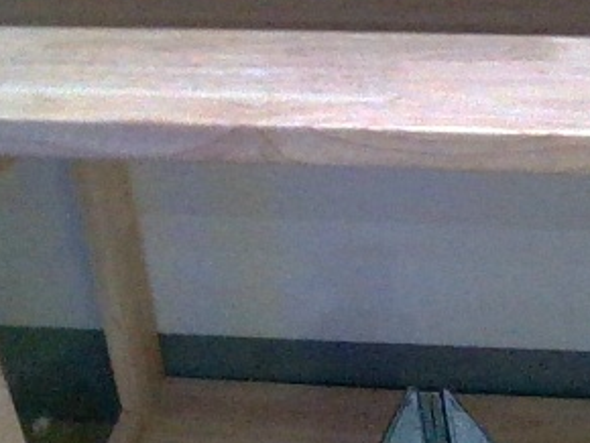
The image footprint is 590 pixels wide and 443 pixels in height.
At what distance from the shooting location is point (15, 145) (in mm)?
319

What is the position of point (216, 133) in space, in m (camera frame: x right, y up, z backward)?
(-0.028, 0.033, -0.304)

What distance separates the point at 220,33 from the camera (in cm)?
39.5

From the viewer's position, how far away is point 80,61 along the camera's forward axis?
1.203 feet

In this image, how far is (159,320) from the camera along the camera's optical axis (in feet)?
2.49

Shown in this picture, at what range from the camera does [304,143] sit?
0.984 ft

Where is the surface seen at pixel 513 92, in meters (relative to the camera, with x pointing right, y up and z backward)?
(0.087, 0.051, -0.318)

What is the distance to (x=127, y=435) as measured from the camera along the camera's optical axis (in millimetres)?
720

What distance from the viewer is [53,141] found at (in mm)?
316

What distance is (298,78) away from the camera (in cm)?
34.0

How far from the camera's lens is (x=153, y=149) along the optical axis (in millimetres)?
312
